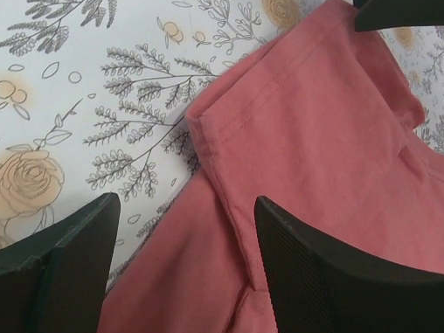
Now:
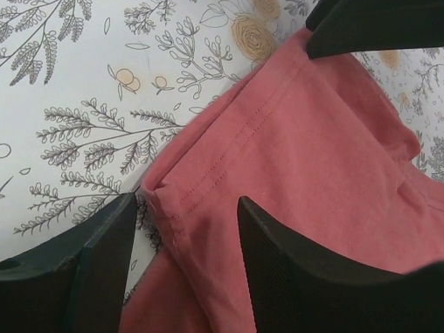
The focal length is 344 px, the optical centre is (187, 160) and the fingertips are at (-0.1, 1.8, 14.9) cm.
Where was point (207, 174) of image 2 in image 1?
[237, 115]
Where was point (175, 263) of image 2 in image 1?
[208, 180]
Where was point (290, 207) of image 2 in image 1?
[305, 151]
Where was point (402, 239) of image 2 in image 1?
[401, 197]
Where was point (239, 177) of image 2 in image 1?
[264, 121]
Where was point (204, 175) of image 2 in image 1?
[235, 116]
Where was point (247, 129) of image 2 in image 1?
[273, 83]
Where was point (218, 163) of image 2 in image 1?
[247, 107]
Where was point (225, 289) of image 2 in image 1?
[247, 207]
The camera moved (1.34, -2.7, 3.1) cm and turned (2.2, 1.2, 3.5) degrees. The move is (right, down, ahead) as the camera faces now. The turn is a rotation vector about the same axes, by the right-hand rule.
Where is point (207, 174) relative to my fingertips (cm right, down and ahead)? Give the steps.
In image 1: (237, 115)
Lens distortion: small
Without the rotation = (237, 115) rotated by (-2.2, -1.2, -3.5) degrees = (227, 126)
Parallax in y = 126 - 174 = -48 px
Pixels from centre = 126 - 160 = -34 px
Depth = (focal length * move down - pixels from centre * move ahead) / parallax = (344 * (-2.7) - (-34) * 3.1) / (-48) = (-928.8 - (-105.4)) / (-48) = -823.4 / (-48) = 17.2 cm
Right of the camera = (x - centre x) * depth / focal length = (207 - 187) * 17.2 / 344 = 1.0 cm
Down from the camera = (y - centre y) * depth / focal length = (174 - 160) * 17.2 / 344 = 0.7 cm
Offset = (right, down, depth) - fingertips = (1.0, 0.7, 17.2) - (-0.1, 1.8, 14.9) = (1.1, -1.1, 2.3) cm
Between the fingers? no
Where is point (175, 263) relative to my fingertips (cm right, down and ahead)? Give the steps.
In image 1: (208, 180)
Lens distortion: small
Without the rotation = (208, 180) rotated by (-2.2, -1.2, -3.5) degrees = (202, 192)
Parallax in y = 192 - 263 = -71 px
Pixels from centre = 192 - 160 = 32 px
Depth = (focal length * move down - pixels from centre * move ahead) / parallax = (344 * (-2.7) - 32 * 3.1) / (-71) = (-928.8 - 99.2) / (-71) = -1028 / (-71) = 14.5 cm
Right of the camera = (x - centre x) * depth / focal length = (175 - 187) * 14.5 / 344 = -0.5 cm
Down from the camera = (y - centre y) * depth / focal length = (263 - 160) * 14.5 / 344 = 4.3 cm
Offset = (right, down, depth) - fingertips = (-0.5, 4.3, 14.5) - (-0.1, 1.8, 14.9) = (-0.4, 2.5, -0.4) cm
Between the fingers? maybe
